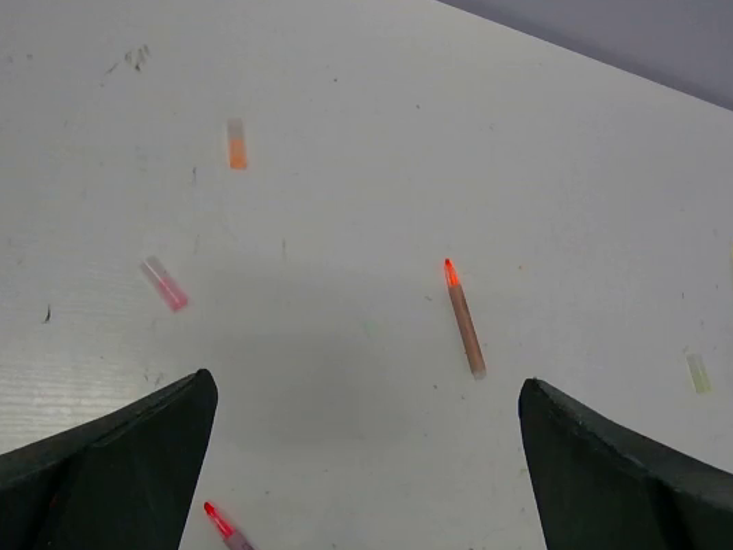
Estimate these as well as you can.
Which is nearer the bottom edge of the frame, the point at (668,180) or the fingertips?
the fingertips
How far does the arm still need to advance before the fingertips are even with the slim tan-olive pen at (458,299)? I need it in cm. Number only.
23.0
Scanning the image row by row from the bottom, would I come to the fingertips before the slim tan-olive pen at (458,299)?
yes
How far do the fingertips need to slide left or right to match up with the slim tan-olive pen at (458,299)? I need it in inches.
right by 2.5
